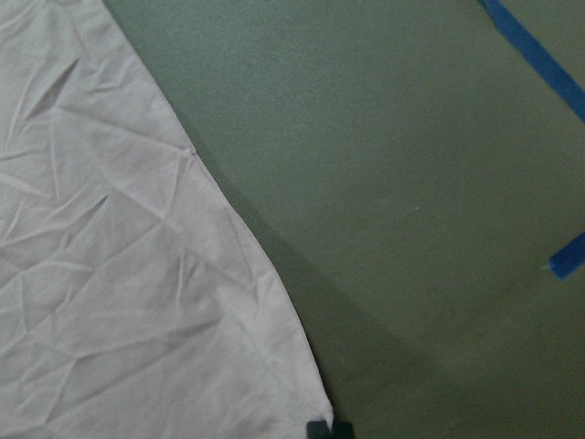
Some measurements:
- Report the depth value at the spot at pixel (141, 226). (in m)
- 0.204 metres
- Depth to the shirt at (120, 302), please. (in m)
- 0.200 metres
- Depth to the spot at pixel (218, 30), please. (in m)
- 0.216 metres
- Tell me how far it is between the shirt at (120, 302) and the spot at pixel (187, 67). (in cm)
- 12.1 centimetres
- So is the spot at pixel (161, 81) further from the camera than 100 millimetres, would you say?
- yep
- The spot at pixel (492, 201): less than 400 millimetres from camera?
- yep
